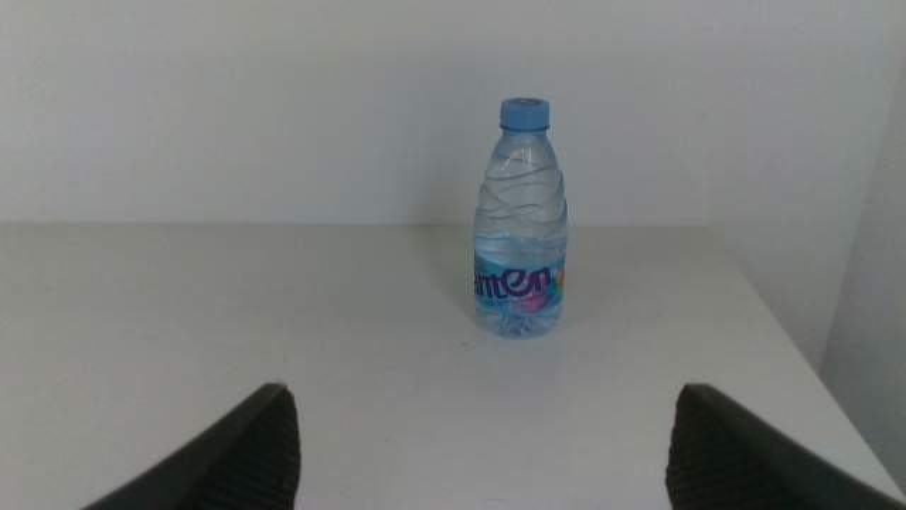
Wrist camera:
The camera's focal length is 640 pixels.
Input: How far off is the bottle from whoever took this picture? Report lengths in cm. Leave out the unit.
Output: 42.2
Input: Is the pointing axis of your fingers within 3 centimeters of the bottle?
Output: no
